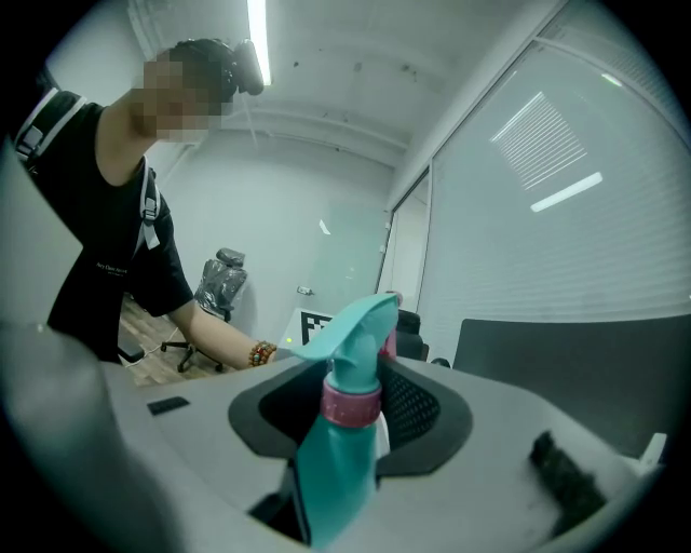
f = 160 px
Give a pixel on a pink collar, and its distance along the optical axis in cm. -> (350, 403), 8 centimeters
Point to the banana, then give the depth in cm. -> I can't answer that: there isn't a banana in the photo.
